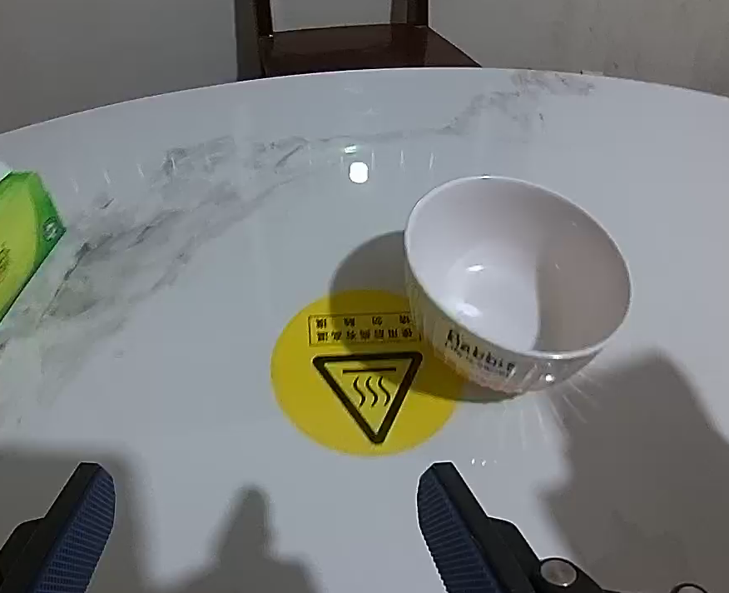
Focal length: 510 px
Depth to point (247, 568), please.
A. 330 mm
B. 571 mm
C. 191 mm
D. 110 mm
C
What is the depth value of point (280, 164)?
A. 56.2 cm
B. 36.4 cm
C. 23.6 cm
B
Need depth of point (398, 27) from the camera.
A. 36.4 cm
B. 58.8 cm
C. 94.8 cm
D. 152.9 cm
C
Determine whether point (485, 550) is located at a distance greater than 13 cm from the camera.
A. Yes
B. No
B
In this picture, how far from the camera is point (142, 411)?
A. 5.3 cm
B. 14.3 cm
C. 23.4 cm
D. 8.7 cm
C
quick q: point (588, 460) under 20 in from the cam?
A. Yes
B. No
A
